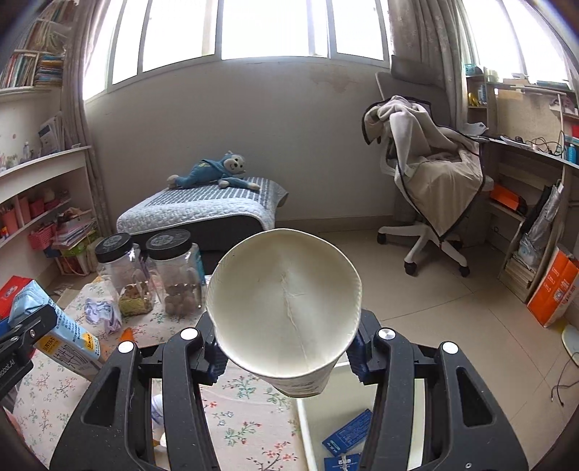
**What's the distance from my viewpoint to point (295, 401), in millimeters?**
255 mm

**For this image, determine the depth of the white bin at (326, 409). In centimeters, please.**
35.1 cm

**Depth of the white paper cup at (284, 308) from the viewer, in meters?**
0.082 m

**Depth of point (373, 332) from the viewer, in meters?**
0.082 m

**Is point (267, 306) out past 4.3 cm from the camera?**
Yes

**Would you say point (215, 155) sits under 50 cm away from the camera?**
No

